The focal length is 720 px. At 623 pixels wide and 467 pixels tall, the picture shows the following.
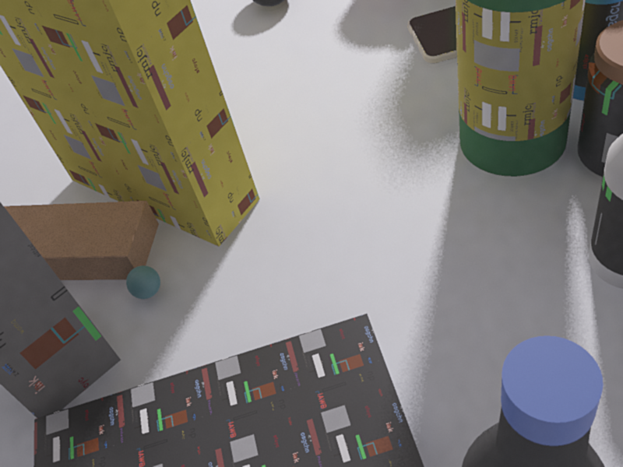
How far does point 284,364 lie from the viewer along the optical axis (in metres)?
0.48

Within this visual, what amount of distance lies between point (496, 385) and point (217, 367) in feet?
0.61

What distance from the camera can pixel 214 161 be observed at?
0.55m

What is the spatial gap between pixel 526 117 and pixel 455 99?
12.9 cm

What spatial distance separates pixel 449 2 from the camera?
2.466ft

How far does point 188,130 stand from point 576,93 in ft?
1.11

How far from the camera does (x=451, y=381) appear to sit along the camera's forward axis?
480 mm

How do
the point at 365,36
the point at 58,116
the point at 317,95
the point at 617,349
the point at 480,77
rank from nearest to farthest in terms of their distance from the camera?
the point at 617,349 < the point at 480,77 < the point at 58,116 < the point at 317,95 < the point at 365,36

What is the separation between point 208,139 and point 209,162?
0.062ft

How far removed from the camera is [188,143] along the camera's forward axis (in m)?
0.52

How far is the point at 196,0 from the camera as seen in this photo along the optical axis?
84.4 centimetres

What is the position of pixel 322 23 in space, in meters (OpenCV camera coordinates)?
(0.011, -0.225, 0.769)

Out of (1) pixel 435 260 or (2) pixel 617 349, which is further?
(1) pixel 435 260

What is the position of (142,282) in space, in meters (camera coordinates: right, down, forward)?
(-0.130, 0.038, 0.553)

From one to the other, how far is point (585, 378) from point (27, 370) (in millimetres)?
378

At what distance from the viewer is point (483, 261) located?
53.7cm

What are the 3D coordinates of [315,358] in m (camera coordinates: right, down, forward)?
(0.003, 0.084, 0.482)

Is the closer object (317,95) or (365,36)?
(317,95)

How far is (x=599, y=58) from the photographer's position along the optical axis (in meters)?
0.50

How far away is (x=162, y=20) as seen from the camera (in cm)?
45.6

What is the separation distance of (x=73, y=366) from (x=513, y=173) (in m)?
0.37

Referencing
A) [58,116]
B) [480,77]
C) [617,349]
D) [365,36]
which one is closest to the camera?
[617,349]

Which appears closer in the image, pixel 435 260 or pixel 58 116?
pixel 435 260
